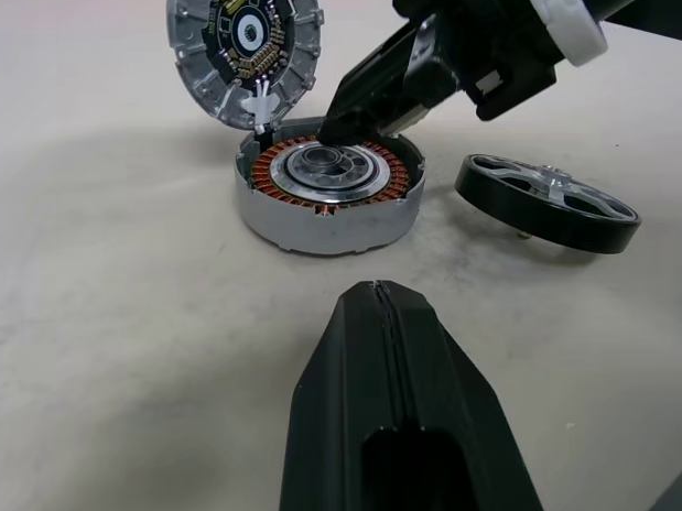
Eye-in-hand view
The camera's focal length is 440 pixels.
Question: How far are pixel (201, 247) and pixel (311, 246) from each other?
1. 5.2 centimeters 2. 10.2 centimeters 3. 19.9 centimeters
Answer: 1

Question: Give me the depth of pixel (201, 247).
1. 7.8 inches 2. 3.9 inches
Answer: 1

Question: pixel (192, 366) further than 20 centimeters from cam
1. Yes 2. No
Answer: 2

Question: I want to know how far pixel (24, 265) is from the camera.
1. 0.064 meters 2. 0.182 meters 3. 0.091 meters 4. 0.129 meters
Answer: 2

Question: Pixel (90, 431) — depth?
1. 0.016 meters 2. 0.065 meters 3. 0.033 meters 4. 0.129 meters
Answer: 4

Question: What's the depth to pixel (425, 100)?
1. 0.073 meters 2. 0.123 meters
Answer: 2

